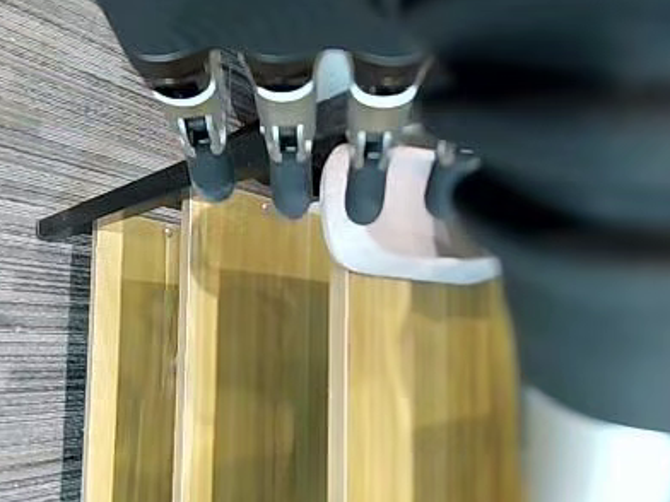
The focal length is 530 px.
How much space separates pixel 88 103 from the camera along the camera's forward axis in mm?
734

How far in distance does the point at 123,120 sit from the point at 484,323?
22.17 inches

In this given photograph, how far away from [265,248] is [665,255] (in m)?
0.507

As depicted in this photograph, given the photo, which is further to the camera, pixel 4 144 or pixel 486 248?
pixel 4 144

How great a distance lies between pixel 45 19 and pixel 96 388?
459mm

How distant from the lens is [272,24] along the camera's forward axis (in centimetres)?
8.1

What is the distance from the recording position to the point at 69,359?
2.222 feet

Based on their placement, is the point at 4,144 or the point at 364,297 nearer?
the point at 364,297

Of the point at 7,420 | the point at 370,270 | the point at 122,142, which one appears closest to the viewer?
the point at 370,270

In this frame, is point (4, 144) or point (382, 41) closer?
point (382, 41)

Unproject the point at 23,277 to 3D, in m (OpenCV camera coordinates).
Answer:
(-0.366, 0.034, 0.653)

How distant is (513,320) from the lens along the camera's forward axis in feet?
0.219

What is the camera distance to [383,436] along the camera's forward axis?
37.8 cm

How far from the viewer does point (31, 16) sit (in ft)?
2.284

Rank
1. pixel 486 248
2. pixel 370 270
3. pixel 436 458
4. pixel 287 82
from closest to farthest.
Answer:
1. pixel 486 248
2. pixel 287 82
3. pixel 370 270
4. pixel 436 458

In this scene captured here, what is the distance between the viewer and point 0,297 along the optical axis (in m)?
0.634

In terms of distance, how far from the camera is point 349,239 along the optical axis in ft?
1.102

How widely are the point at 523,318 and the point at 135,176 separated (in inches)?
30.50

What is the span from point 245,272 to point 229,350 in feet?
0.253

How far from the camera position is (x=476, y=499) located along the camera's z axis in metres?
0.463

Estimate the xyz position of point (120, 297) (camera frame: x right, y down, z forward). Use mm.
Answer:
(-245, 57, 625)

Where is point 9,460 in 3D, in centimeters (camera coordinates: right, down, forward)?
(-37.2, 24.2, 61.7)
